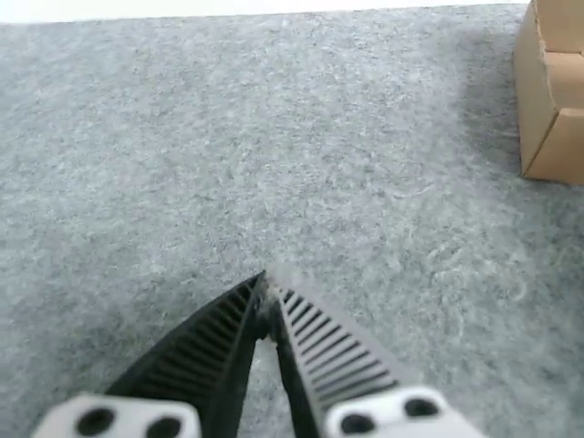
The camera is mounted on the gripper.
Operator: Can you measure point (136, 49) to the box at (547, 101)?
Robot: 33.3 cm
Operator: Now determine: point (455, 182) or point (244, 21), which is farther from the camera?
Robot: point (244, 21)
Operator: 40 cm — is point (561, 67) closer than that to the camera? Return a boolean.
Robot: true
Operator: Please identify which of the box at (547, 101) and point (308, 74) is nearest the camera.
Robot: the box at (547, 101)
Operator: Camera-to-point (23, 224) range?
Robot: 25.9 cm
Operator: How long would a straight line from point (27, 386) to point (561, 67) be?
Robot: 39.6 cm
